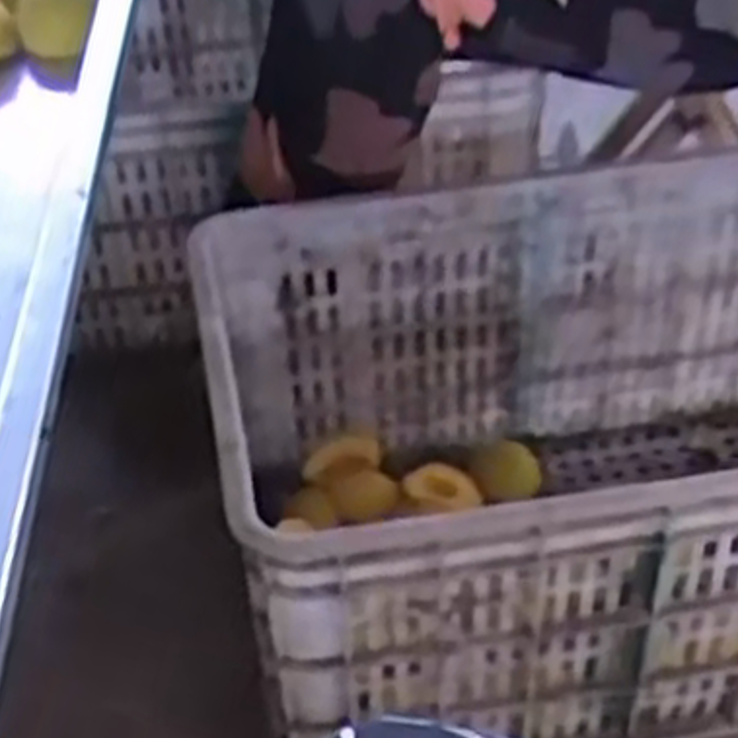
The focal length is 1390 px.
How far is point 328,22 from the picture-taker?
1.059m

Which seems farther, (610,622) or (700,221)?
(700,221)

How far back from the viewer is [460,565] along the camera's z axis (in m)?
0.836

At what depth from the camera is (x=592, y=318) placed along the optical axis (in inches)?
47.74

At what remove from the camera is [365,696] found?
90.6cm

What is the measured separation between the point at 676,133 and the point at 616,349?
36.9cm

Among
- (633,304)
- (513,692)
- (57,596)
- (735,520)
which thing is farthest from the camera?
(633,304)

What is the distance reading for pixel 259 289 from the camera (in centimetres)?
111.6

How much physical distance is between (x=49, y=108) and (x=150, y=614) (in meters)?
0.399

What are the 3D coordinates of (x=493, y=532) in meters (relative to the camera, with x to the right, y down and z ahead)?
(0.074, 0.097, 0.821)

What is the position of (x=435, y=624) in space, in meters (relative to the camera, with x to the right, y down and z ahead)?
(0.042, 0.161, 0.869)

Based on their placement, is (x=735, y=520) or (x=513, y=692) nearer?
(x=735, y=520)

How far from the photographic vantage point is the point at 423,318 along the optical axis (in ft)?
3.873

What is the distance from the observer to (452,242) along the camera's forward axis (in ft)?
3.707

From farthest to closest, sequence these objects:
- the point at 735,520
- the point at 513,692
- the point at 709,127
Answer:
the point at 709,127, the point at 513,692, the point at 735,520

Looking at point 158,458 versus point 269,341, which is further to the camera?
point 158,458

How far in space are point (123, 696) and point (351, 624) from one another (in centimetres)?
25.3

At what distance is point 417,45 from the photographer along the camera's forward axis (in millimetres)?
1130

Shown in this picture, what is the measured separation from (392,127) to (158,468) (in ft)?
1.204

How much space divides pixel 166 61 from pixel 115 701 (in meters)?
0.806

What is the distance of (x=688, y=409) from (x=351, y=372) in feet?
1.073

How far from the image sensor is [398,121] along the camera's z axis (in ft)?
3.793

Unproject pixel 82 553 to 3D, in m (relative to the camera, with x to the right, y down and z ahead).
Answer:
(-0.232, 0.150, 1.115)
